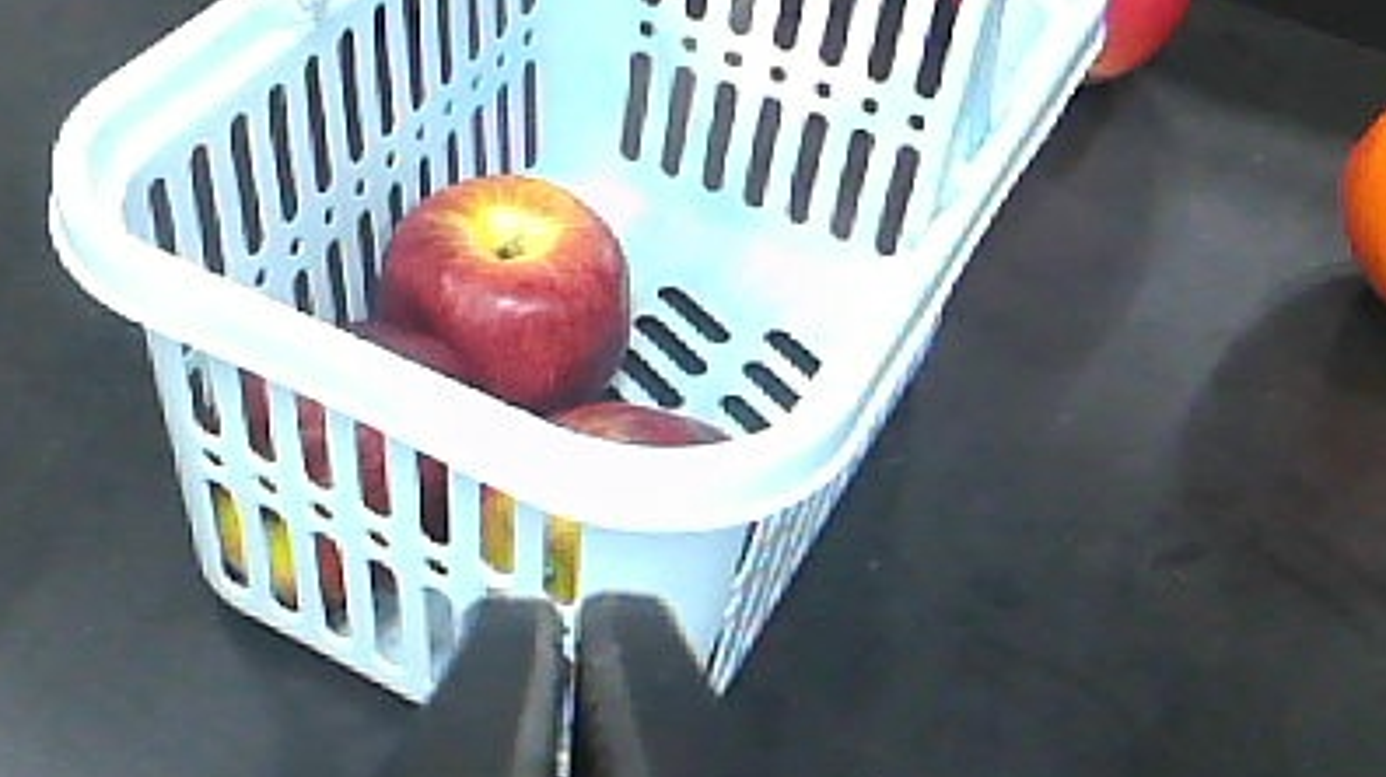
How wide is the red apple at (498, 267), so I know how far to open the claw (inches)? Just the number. 3.0
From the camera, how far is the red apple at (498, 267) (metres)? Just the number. 0.497
